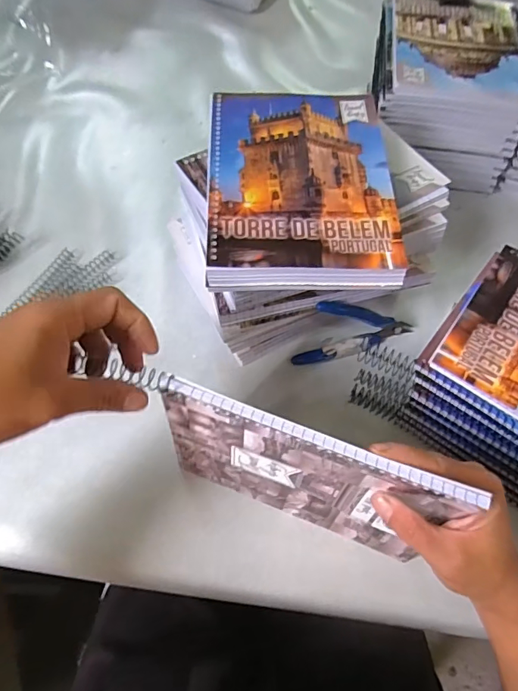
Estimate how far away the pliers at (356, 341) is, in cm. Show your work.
Edge pixels: (290, 358), (412, 327)
True size across the view ~ 11.6 cm
Size in pixels = sqrt((412 - 290)**2 + (358 - 327)**2) = 126 px
Focal length ~ 460 px
Distance = focal length * true size / size in pixels = 460 * 11.6 / 126 = 42.3 cm
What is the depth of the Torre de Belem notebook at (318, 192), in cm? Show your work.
Edge pixels: (208, 194), (394, 194)
True size across the view ~ 15.3 cm
Size in pixels = 394 - 208 = 186 px
Distance = focal length * true size / size in pixels = 460 * 15.3 / 186 = 37.8 cm
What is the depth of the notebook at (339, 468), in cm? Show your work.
Edge pixels: (160, 389), (486, 511)
True size across the view ~ 24.1 cm
Size in pixels = sqrt((486 - 160)**2 + (511 - 389)**2) = 348 px
Distance = focal length * true size / size in pixels = 460 * 24.1 / 348 = 31.9 cm
